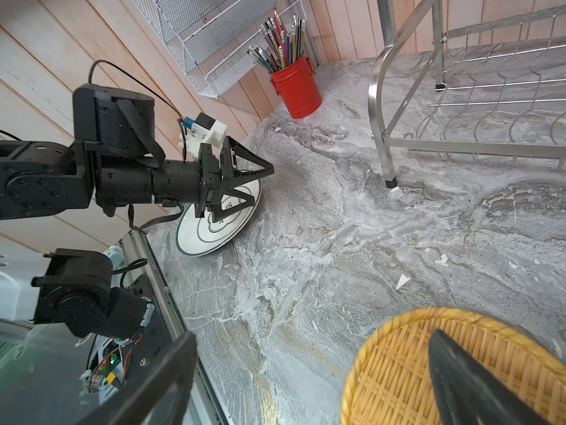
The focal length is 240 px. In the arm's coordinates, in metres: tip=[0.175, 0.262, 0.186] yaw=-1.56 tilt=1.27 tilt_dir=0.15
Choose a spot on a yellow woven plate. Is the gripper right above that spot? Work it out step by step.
Yellow woven plate: at (393, 368)
Going straight down, the gripper lands at: (388, 400)
Error right in the image ≈ 0.009 m
Error up in the image ≈ 0.022 m
Image right, in the arm's axes = (cos(yaw), sin(yaw)) = (cos(-1.56), sin(-1.56)) = (0.011, -1.000)
Image up, in the arm's axes = (-sin(yaw), cos(yaw)) = (1.000, 0.011)
Move = error right × image right + error up × image up = 0.009 × (0.011, -1.000) + 0.022 × (1.000, 0.011) = (0.022, -0.009) m
Target = tip + move = (0.175, 0.262) + (0.022, -0.009) = (0.197, 0.253) m
Distance to move = √(0.022² + (-0.009)²) = 0.024 m
Lined up (within 0.02 m)? 0.024 ≥ 0.02, so no
